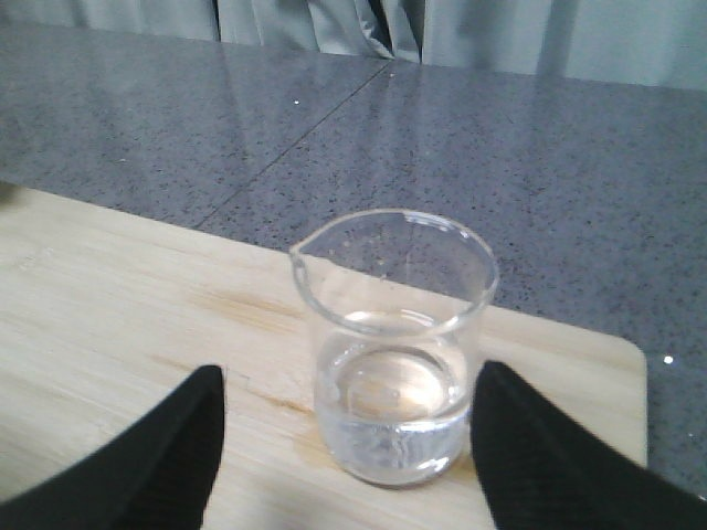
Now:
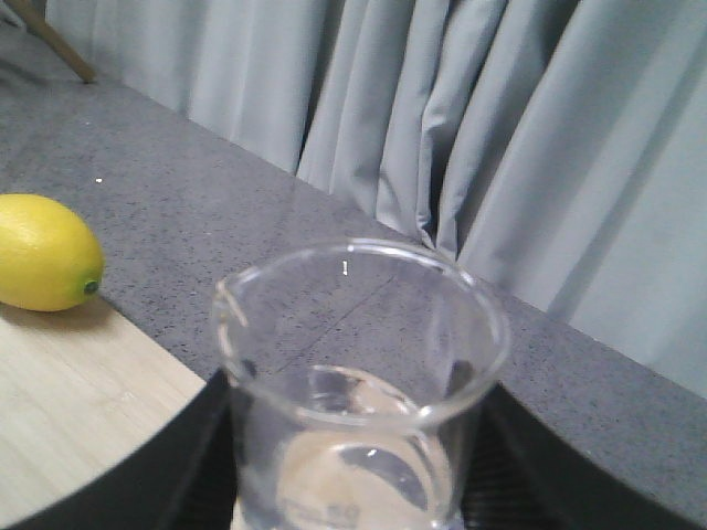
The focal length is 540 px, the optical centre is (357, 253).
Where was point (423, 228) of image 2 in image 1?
[372, 35]
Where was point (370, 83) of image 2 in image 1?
out of view
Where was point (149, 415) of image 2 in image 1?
[78, 261]
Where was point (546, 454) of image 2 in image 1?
on the gripper
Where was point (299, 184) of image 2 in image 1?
[226, 46]
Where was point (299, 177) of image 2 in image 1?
[224, 40]
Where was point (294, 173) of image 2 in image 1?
[217, 39]
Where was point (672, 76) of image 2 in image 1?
out of view
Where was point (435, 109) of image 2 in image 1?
out of view
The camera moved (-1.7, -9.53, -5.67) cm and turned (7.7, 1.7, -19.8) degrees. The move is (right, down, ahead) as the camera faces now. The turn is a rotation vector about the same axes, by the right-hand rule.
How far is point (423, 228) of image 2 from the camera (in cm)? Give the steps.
Match in image 1: (372, 35)
Lens distortion: small
With the camera's turn undone = (372, 35) rotated by (-7.7, -1.7, 19.8) degrees = (414, 129)
Parallax in y = 129 − 228 = -99 px
Pixels from centre = 129 − 253 = -124 px
Depth = (focal length × move down − pixels from centre × move ahead) / parallax = (540 × (-9.53) − (-124) × (-5.67)) / (-99) = (-5146.2 − 703.08) / (-99) = -5849.28 / (-99) = 59.1 cm
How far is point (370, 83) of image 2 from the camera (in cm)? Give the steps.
Match in image 1: out of view, so can't triangulate
Depth ≈ 57.5 cm
